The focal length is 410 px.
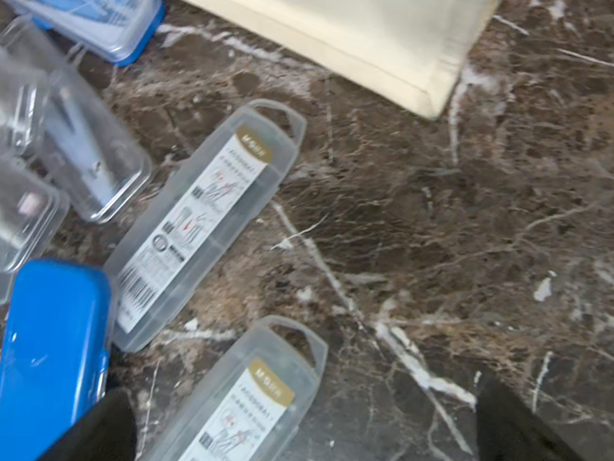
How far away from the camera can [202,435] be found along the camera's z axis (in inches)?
7.63

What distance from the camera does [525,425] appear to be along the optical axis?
8.2cm

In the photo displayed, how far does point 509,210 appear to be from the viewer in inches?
7.91

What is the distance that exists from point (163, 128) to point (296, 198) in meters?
0.090

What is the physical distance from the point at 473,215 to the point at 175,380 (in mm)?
170

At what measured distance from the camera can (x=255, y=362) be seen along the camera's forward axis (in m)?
0.194

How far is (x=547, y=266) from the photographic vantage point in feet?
0.643

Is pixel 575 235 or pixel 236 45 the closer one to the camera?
pixel 575 235

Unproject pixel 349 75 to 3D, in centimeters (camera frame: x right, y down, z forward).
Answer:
(2.3, -8.0, 21.4)

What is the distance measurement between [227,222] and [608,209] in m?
0.183

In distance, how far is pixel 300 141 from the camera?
0.692 feet

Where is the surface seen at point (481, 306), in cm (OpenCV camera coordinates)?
(8.3, 3.2, 19.9)

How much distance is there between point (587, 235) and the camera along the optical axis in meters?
0.195

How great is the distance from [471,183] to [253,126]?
0.115 metres

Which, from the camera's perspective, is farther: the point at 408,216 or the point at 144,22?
the point at 144,22

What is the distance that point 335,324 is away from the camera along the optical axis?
0.208 meters

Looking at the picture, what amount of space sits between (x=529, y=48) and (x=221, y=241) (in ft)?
0.616

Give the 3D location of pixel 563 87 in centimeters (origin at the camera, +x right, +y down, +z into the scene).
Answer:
(13.2, -6.9, 20.2)

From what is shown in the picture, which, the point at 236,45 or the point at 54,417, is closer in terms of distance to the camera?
the point at 54,417

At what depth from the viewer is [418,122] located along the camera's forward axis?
212 mm

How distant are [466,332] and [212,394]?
4.79 inches
